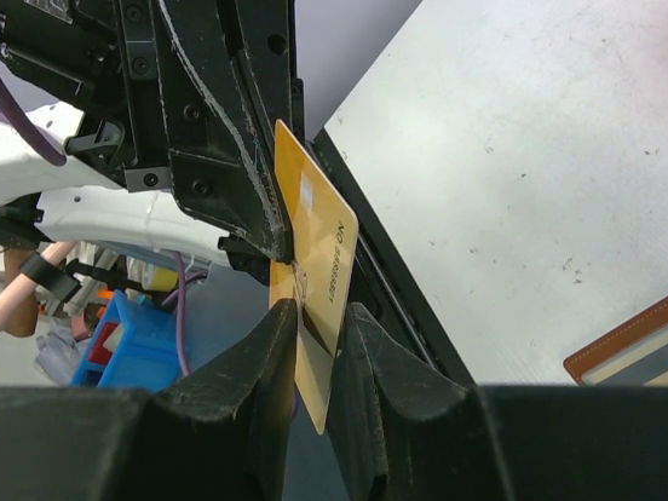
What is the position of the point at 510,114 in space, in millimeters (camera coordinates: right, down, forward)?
(171, -132, 464)

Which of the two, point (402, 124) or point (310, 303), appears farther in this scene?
point (402, 124)

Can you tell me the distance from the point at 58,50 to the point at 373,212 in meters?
0.390

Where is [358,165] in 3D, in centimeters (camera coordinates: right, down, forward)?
(3.2, -11.1, 62.4)

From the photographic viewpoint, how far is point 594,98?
0.402 meters

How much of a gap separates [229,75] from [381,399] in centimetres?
12.7

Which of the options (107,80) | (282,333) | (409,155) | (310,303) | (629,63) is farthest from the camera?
(409,155)

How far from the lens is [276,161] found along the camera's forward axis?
144mm

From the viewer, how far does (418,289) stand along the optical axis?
477mm

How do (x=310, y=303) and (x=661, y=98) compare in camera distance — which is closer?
(x=310, y=303)

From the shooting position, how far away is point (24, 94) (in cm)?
57.5

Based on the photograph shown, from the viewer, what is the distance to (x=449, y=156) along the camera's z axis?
1.659 feet

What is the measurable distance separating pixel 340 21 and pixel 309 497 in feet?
2.027

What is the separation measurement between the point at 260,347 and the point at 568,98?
41.9cm

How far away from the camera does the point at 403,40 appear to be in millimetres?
643

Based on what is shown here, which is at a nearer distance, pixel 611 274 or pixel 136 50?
pixel 136 50

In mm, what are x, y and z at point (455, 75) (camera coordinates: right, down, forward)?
(138, -199, 541)

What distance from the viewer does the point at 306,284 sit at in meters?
0.135

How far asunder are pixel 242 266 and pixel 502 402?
1.524 ft

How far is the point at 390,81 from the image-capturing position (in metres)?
0.635

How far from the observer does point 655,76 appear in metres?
0.369

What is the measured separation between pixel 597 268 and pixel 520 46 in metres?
0.256

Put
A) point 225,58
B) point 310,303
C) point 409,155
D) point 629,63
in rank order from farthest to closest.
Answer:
point 409,155, point 629,63, point 225,58, point 310,303
